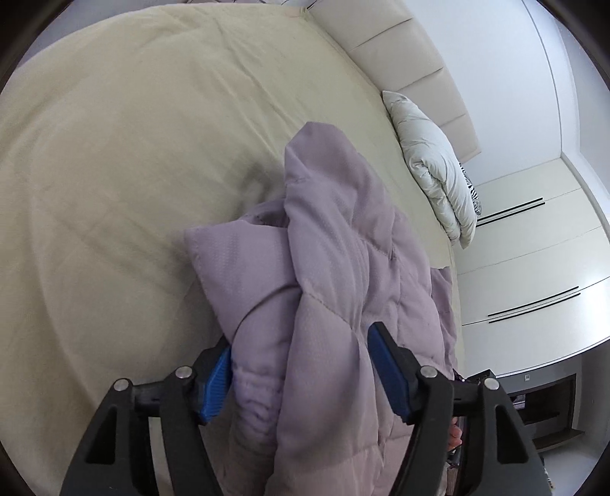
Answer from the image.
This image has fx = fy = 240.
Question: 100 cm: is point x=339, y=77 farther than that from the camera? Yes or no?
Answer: No

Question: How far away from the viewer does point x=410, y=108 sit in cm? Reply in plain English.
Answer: Depth: 119.0 cm.

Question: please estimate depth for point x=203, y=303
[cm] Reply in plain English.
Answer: Somewhere near 13.0 cm.

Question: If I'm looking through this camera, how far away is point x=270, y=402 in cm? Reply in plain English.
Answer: I'd say 9.1 cm.

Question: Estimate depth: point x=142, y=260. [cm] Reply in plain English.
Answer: 10.5 cm.

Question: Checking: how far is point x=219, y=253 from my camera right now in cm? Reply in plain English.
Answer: 11.0 cm.

